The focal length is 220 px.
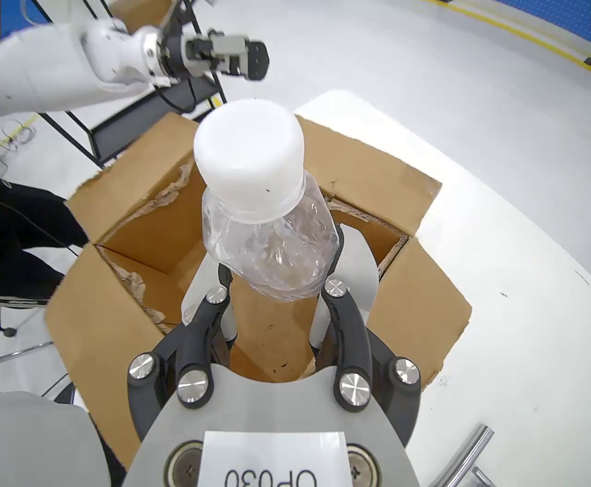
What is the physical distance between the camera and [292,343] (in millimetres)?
333

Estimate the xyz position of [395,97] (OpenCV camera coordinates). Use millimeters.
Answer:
(774, -948, 1406)

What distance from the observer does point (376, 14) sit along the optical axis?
1.86 meters

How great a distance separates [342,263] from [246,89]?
205.4 centimetres

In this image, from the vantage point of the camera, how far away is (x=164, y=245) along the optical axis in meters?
0.36

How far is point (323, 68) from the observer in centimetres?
166.6

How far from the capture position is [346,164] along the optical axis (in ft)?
0.90

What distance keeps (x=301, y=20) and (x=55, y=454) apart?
302.8cm

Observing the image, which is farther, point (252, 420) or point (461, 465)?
point (461, 465)

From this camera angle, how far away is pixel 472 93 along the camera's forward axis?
4.258ft

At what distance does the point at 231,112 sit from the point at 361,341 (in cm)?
9.0

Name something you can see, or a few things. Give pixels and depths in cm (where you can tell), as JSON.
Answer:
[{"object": "bottle", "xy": [267, 222]}, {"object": "metal rod", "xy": [461, 456], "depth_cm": 24.7}]

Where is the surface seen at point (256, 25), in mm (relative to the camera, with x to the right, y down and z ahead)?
(-234, -2164, 2121)

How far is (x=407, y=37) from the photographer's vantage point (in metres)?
1.65

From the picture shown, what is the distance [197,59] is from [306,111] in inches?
11.95

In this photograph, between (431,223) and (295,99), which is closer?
(431,223)

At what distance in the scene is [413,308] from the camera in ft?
0.67

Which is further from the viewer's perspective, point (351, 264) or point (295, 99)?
point (295, 99)
